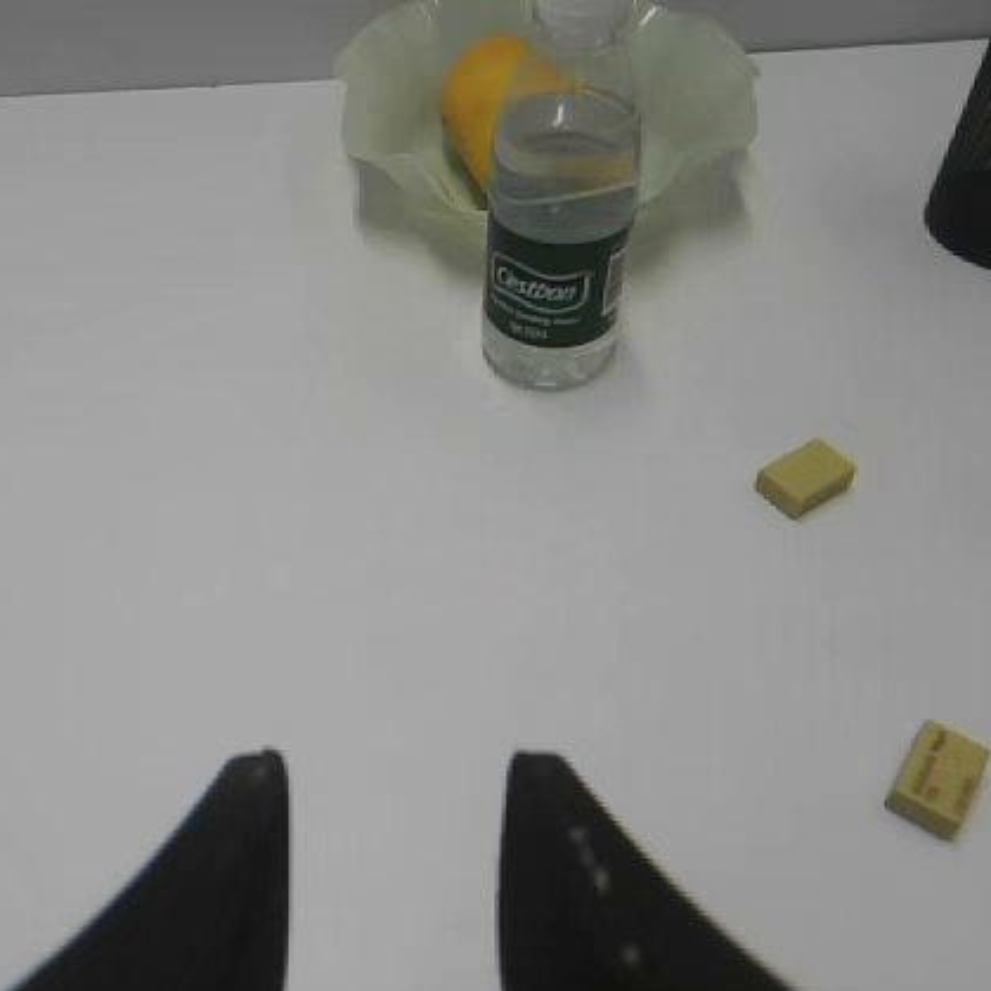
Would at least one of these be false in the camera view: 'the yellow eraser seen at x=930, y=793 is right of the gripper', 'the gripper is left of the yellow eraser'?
no

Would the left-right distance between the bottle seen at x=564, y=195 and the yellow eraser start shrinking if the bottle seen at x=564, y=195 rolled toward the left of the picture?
no

